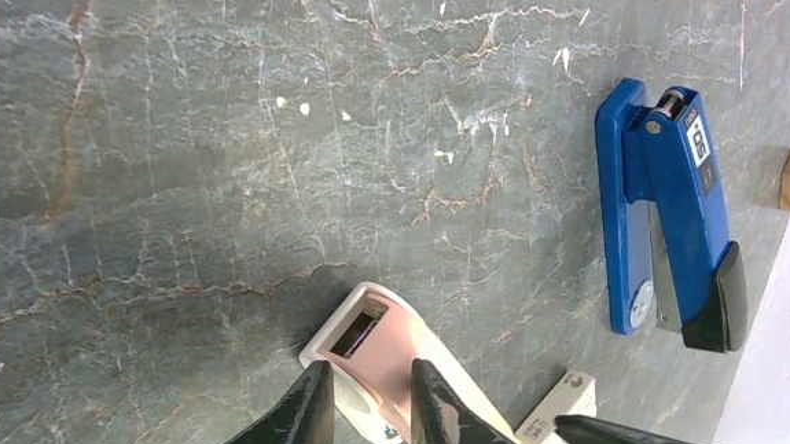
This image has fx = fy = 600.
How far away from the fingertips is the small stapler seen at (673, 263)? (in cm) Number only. 19.8
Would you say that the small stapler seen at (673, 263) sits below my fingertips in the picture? no
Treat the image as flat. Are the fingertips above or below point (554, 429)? above
